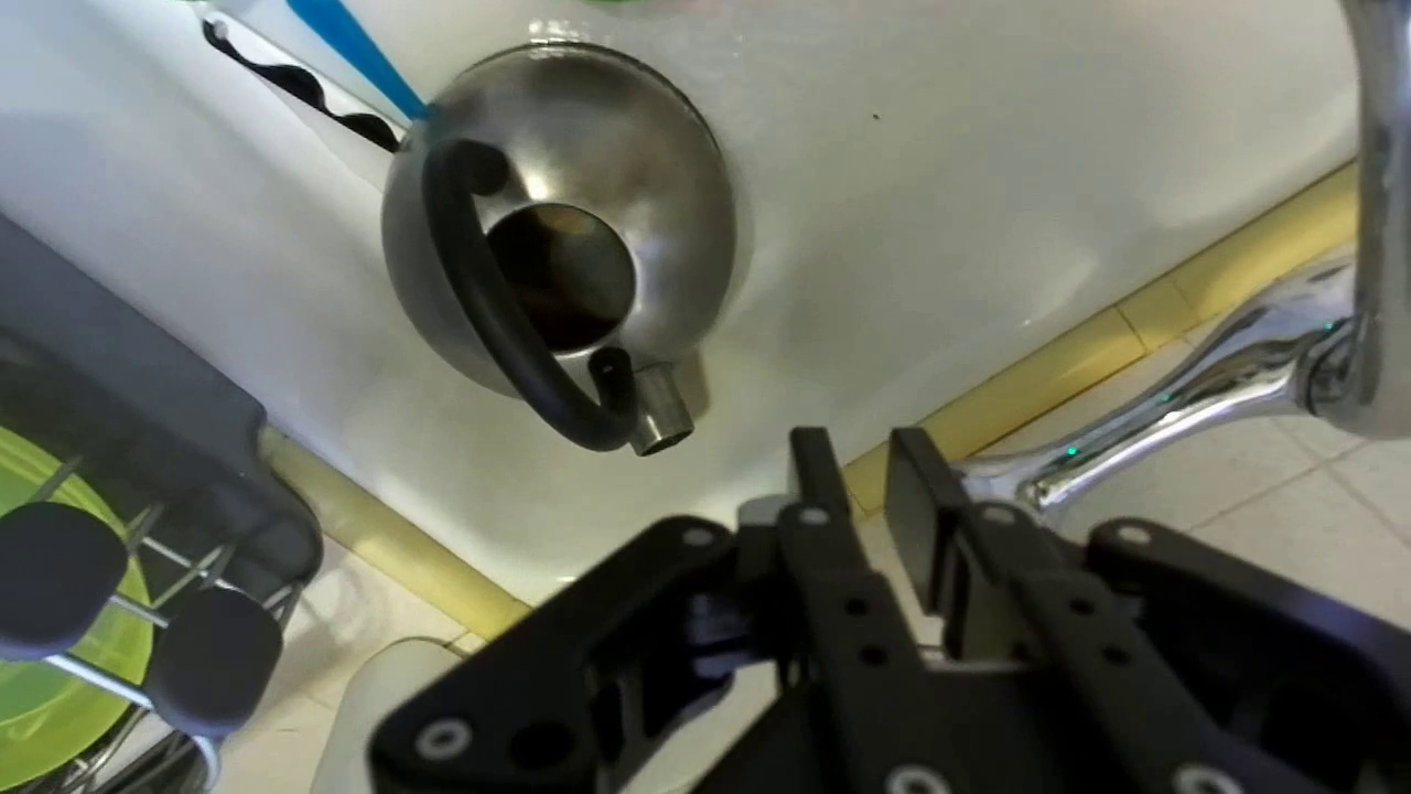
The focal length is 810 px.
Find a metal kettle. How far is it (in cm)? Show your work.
Pixel: (560, 152)
Endpoints: (385, 195), (729, 282)
Apparent size = sqrt((729 - 385)**2 + (282 - 195)**2) = 355 px
Actual size ~ 18.2 cm
Distance = focal length * actual size / apparent size = 810 * 18.2 / 355 = 41.5 cm
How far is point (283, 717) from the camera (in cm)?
47.4
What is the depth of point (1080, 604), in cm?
9.7
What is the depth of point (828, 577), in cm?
10.3
